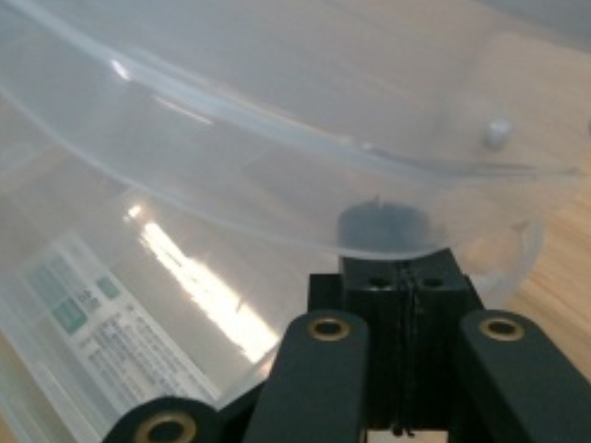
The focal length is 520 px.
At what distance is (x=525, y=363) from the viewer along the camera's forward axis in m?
0.06

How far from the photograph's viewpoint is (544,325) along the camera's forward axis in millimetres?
272

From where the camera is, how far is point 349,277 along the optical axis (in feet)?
0.29

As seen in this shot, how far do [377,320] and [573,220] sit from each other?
283 mm

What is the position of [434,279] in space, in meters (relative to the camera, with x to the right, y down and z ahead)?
(0.023, 0.010, 0.085)

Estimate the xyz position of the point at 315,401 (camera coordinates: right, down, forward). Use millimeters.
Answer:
(2, 20, 58)

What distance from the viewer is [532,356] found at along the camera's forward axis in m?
0.06

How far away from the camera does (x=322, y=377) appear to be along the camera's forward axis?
6.3 cm

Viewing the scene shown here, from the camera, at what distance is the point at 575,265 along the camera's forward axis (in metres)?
0.29

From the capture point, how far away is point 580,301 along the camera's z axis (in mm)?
278

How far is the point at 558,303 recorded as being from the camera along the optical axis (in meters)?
0.28

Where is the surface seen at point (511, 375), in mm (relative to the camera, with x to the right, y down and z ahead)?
(26, 19, 61)

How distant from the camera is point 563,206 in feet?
1.05

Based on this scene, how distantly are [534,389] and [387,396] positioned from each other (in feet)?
0.10
